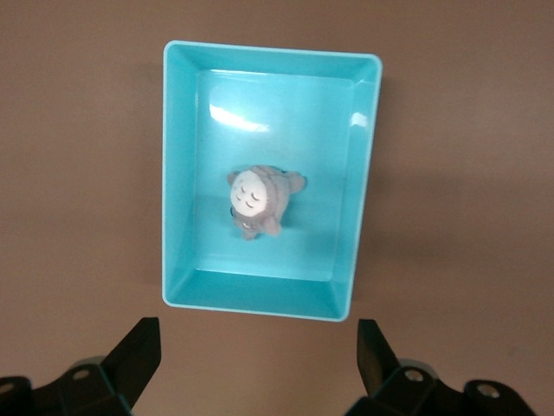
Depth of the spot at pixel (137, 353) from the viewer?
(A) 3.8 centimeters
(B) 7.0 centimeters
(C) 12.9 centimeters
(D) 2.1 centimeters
(C) 12.9 centimeters
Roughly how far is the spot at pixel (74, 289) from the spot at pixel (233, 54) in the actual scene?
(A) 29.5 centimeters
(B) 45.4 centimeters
(B) 45.4 centimeters
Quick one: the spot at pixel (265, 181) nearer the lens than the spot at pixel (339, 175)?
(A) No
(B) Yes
(B) Yes
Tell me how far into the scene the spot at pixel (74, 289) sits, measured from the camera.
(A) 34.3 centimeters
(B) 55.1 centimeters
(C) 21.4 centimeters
(B) 55.1 centimeters
